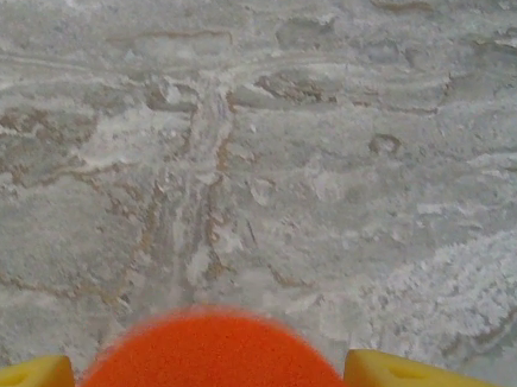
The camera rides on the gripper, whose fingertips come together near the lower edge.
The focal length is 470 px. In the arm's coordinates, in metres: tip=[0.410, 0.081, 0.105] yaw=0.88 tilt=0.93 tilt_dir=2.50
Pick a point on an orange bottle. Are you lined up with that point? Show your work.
Orange bottle: at (214, 385)
Spot straight below the gripper: (208, 376)
Error right in the image ≈ 0.002 m
Error up in the image ≈ -0.004 m
Image right, in the arm's axes = (cos(yaw), sin(yaw)) = (cos(0.88), sin(0.88)) = (0.637, 0.771)
Image up, in the arm's axes = (-sin(yaw), cos(yaw)) = (-0.771, 0.637)
Move = error right × image right + error up × image up = 0.002 × (0.637, 0.771) + (-0.004) × (-0.771, 0.637) = (0.004, -0.001) m
New position = tip + move = (0.410, 0.081) + (0.004, -0.001) = (0.414, 0.080) m
Length of the move = √(0.004² + (-0.001)²) = 0.004 m
Lined up (within 0.02 m)? 0.004 < 0.02, so yes
